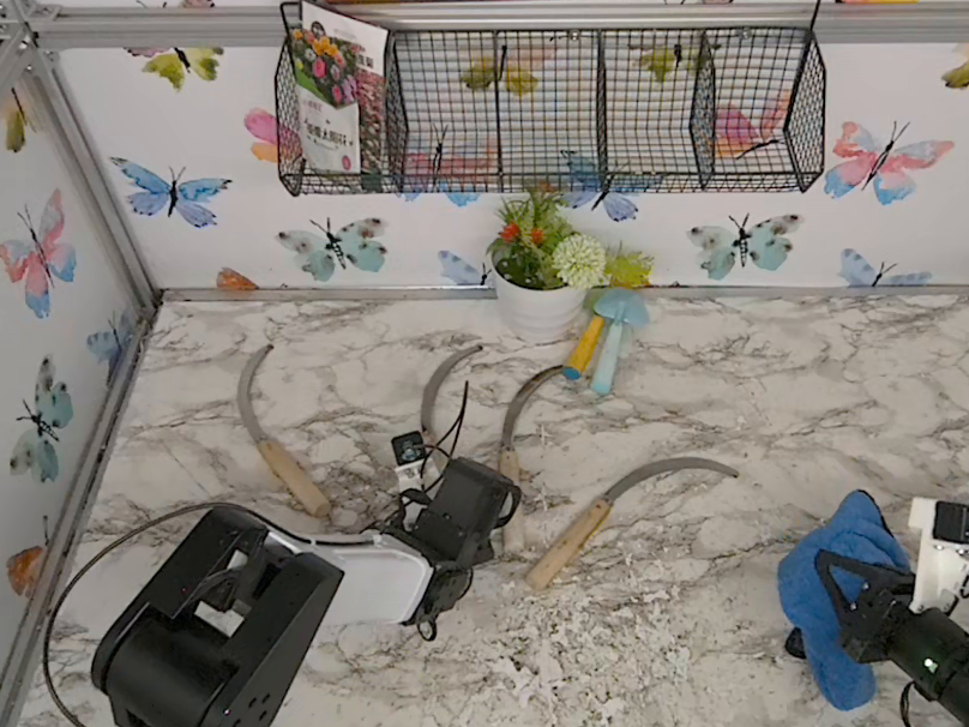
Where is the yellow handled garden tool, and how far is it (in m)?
(585, 344), 1.152 m
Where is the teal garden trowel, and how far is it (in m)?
(621, 305), 1.191 m
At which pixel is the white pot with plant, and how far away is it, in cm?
(545, 271), 107.5 cm
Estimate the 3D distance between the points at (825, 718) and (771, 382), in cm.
41.8
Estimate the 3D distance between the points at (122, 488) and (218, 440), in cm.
11.7
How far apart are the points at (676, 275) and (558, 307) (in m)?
0.225
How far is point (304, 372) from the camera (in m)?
1.151
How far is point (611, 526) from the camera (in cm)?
100.6
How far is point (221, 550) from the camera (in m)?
0.534
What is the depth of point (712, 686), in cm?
89.5
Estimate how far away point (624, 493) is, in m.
1.030
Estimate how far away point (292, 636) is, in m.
0.506
